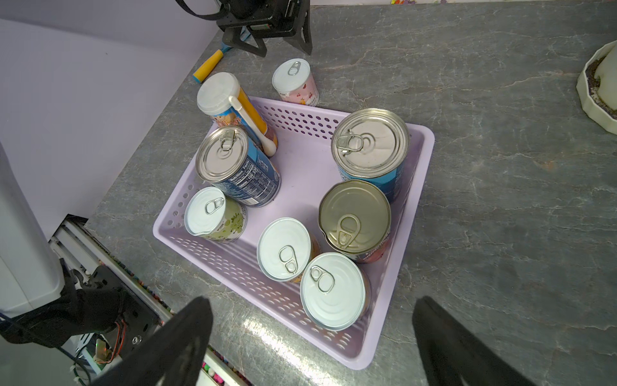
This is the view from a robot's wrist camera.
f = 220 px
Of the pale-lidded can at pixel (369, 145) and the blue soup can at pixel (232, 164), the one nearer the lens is the pale-lidded can.
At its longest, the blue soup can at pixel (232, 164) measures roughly 134 mm.
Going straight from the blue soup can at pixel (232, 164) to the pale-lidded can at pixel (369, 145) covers 177 mm.
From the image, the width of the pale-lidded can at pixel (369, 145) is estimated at 81 mm.
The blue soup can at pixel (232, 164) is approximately 75 mm in width.
